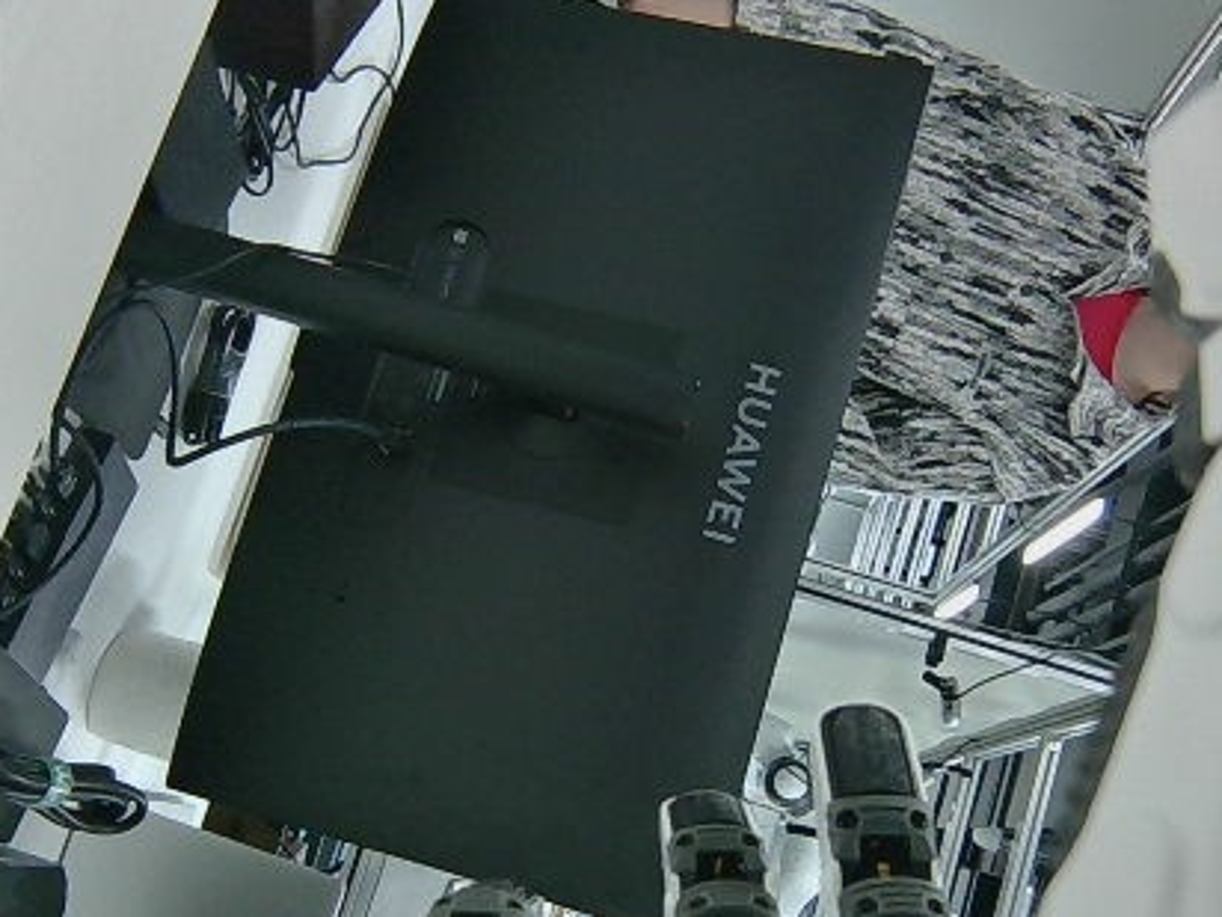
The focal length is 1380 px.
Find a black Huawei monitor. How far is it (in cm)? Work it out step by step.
Location: (496, 633)
Edge pixels: (430, 861), (672, 23)
Size in pixels = sqrt((672 - 430)^2 + (861 - 23)^2) = 872 px
True size ≈ 52.2 cm
Depth = focal length * true size / size in pixels = 1380 * 52.2 / 872 = 82.6 cm
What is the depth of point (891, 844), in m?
0.217
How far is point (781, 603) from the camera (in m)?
0.753
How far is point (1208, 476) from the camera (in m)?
0.110
